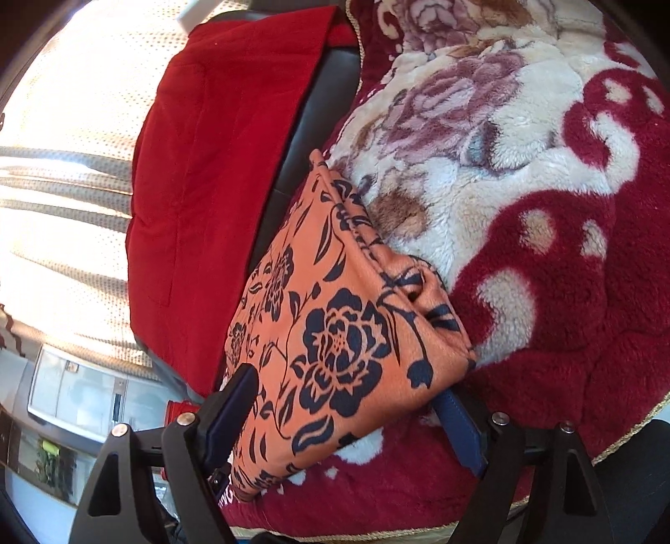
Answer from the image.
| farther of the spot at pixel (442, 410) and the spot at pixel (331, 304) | The spot at pixel (331, 304) |
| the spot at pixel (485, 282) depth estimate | 97 millimeters |
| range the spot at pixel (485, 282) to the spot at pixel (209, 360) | 830 millimeters |
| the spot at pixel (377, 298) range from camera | 118 millimeters |
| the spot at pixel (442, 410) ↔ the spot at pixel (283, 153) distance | 472 millimeters |
